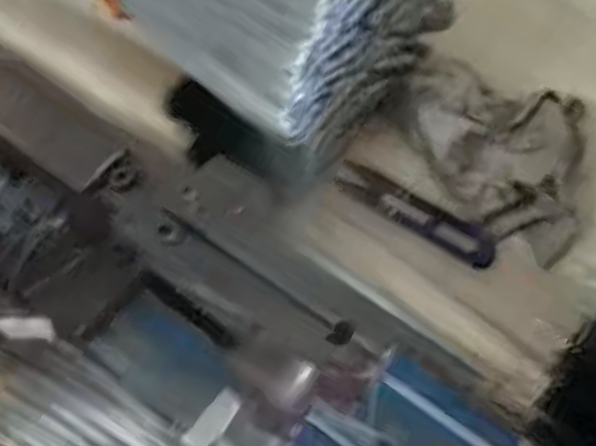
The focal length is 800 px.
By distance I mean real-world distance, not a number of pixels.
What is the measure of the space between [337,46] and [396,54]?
7.4 centimetres

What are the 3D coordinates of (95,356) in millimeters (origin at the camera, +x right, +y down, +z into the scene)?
(-111, 73, 445)

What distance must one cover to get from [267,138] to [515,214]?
0.161m

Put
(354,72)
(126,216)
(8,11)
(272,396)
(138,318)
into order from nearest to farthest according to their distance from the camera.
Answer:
1. (272,396)
2. (126,216)
3. (138,318)
4. (354,72)
5. (8,11)

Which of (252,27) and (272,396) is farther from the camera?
(252,27)

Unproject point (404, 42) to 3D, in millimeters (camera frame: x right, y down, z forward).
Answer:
(69, -118, 523)

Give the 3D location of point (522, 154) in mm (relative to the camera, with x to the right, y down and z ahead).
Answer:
(142, -43, 504)

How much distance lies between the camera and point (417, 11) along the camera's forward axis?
0.518 metres

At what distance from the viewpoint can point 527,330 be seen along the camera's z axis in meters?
0.471

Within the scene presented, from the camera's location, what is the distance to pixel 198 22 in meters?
0.523

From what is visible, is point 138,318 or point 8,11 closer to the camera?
point 138,318

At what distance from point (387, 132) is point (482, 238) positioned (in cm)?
11.0

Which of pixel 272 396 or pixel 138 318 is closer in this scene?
pixel 272 396

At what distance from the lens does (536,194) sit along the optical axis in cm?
50.3

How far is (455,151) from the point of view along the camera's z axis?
50.5cm

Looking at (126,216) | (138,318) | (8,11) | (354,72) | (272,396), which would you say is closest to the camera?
(272,396)

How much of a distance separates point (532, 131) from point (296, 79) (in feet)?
0.512

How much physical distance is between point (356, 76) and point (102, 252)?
0.187 m

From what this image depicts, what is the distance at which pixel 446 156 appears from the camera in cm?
50.5

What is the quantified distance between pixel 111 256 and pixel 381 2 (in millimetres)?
214

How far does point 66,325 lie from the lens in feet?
1.450

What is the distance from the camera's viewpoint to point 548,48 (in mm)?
633

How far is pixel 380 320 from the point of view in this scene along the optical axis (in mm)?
467
